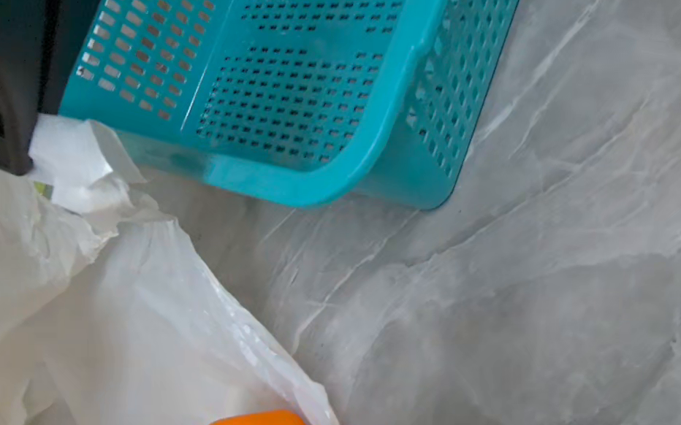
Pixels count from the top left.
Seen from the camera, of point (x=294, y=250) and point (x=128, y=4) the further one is point (x=128, y=4).
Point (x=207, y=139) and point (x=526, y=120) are 10.7 in apart.
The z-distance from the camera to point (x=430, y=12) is 7.1 in.
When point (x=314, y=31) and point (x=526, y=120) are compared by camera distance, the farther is point (x=314, y=31).
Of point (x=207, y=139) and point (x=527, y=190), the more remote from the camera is point (x=207, y=139).
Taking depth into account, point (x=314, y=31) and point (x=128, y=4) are 5.7 in apart.
